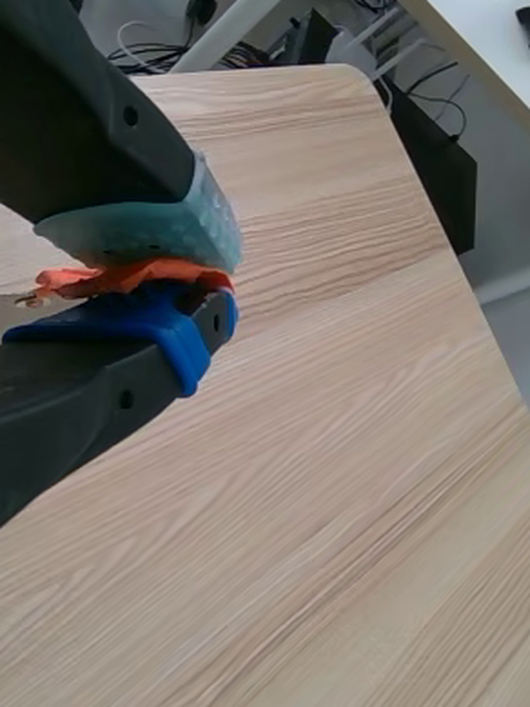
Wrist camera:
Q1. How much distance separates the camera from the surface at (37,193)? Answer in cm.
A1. 10.0

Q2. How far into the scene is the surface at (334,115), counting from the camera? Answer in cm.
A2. 64.2

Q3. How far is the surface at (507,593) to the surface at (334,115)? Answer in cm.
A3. 43.7

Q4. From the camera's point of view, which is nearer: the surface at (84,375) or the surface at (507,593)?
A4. surface at (84,375)

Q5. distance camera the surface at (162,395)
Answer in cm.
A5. 10.0

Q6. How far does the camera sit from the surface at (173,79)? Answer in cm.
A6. 52.7

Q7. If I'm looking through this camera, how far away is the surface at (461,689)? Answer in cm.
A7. 52.8

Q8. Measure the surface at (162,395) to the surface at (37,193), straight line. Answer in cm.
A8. 3.4

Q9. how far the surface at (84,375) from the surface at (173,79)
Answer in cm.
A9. 49.3

